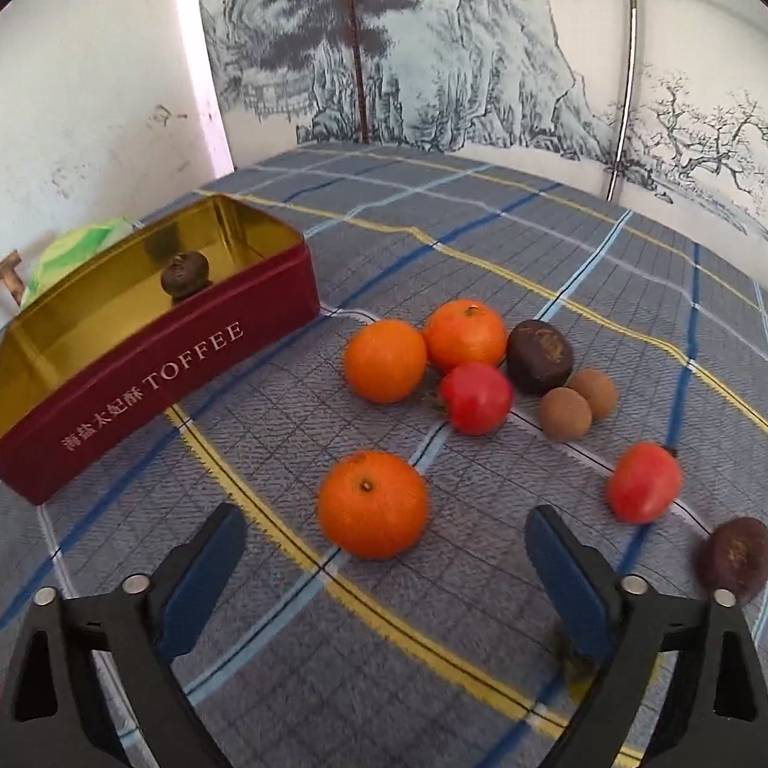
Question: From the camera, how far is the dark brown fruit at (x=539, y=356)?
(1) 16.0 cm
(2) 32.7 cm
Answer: (1) 16.0 cm

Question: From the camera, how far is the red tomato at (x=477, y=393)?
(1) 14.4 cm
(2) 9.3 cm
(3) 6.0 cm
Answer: (1) 14.4 cm

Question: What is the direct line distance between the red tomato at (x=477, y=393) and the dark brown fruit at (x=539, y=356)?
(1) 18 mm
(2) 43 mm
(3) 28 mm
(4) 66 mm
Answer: (2) 43 mm

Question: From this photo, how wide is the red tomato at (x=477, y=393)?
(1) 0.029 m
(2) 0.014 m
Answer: (1) 0.029 m

